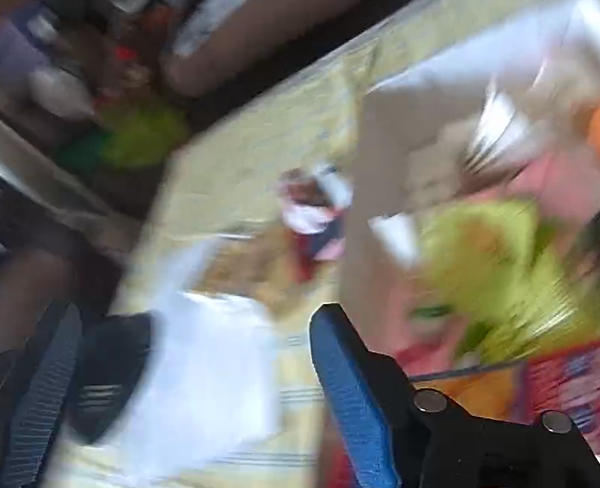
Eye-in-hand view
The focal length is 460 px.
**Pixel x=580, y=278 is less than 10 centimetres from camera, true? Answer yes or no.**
no

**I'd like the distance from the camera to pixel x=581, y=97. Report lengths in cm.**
~25.4 centimetres

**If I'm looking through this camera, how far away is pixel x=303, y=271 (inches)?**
~15.1 inches

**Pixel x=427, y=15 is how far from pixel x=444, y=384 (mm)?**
~454 millimetres

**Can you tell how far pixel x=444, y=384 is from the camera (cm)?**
~18.6 centimetres

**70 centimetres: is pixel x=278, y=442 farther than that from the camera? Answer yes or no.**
no

